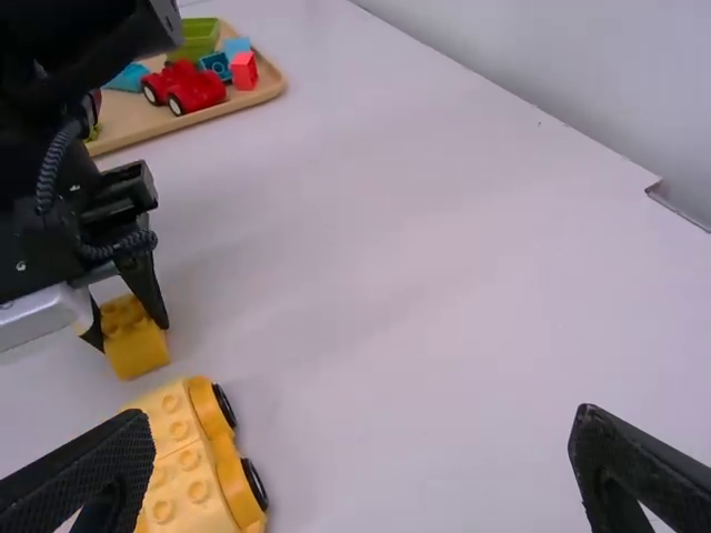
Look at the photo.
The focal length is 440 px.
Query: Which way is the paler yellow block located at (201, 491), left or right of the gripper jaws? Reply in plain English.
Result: Relative to the gripper, the paler yellow block located at (201, 491) is on the left.
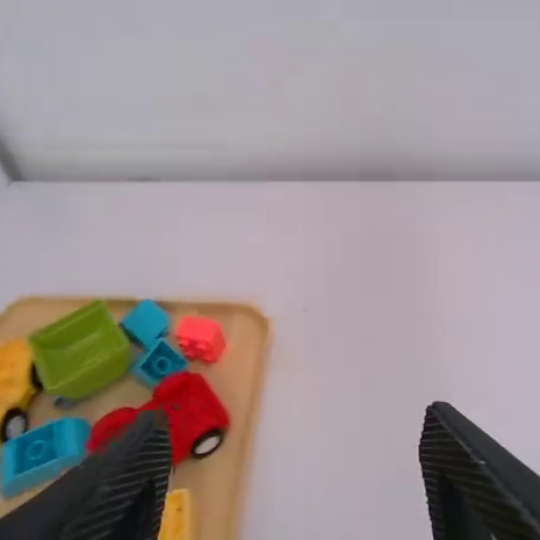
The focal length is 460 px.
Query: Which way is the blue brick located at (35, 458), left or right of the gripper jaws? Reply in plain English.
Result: Relative to the gripper, the blue brick located at (35, 458) is on the left.
